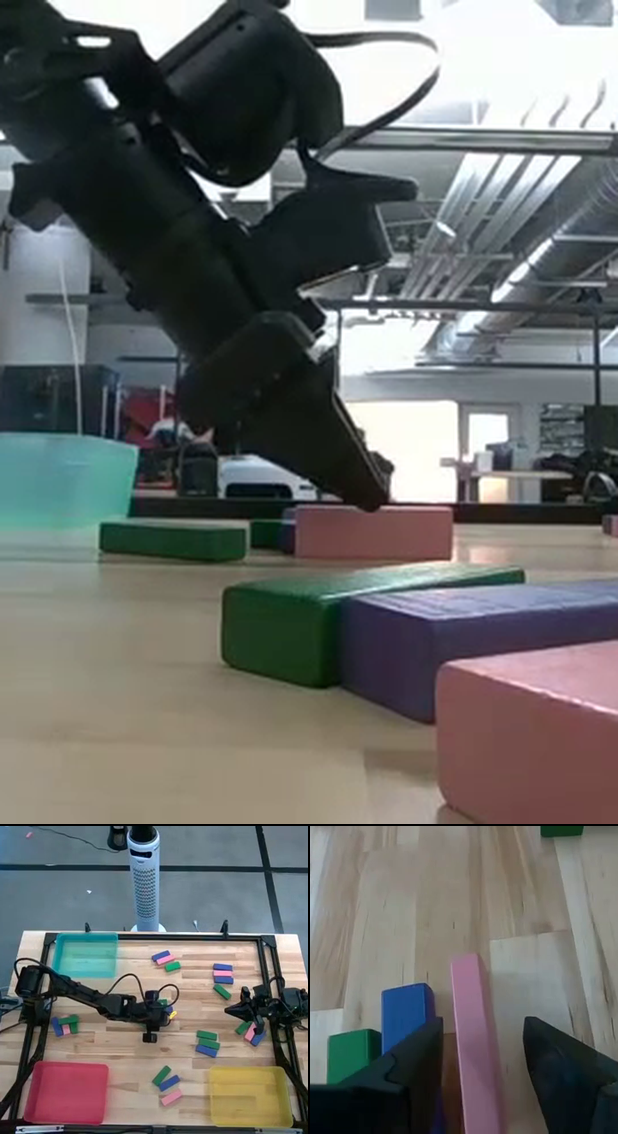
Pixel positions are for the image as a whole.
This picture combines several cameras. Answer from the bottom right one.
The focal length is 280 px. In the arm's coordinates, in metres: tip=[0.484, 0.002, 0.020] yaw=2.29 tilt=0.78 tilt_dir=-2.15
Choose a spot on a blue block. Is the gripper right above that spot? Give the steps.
Blue block: pixel (407, 1008)
Going straight down, the gripper lands at: (497, 1043)
Gap right in the image ≈ -0.041 m
Gap up in the image ≈ 0.016 m
Image right, in the arm's axes = (cos(yaw), sin(yaw)) = (cos(2.29), sin(2.29)) = (-0.659, 0.752)
Image up, in the arm's axes = (-sin(yaw), cos(yaw)) = (-0.752, -0.659)
Move = gap right × image right + gap up × image up = -0.041 × (-0.659, 0.752) + 0.016 × (-0.752, -0.659) = (0.015, -0.041) m
Target = tip + move = (0.484, 0.002) + (0.015, -0.041) = (0.499, -0.039) m
Distance to move = √(0.015² + (-0.041)²) = 0.044 m
Lined up (within 0.02 m)? 0.044 ≥ 0.02, so no
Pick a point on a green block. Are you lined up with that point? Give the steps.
Green block: pixel (353, 1050)
Going straight down, the gripper lands at: (497, 1043)
Gap right in the image ≈ -0.069 m
Gap up in the image ≈ -0.003 m
Image right, in the arm's axes = (cos(yaw), sin(yaw)) = (cos(2.29), sin(2.29)) = (-0.659, 0.752)
Image up, in the arm's axes = (-sin(yaw), cos(yaw)) = (-0.752, -0.659)
Move = gap right × image right + gap up × image up = -0.069 × (-0.659, 0.752) + (-0.003) × (-0.752, -0.659) = (0.048, -0.050) m
Target = tip + move = (0.484, 0.002) + (0.048, -0.050) = (0.532, -0.048) m
Distance to move = √(0.048² + (-0.050)²) = 0.069 m
Lined up (within 0.02 m)? 0.069 ≥ 0.02, so no
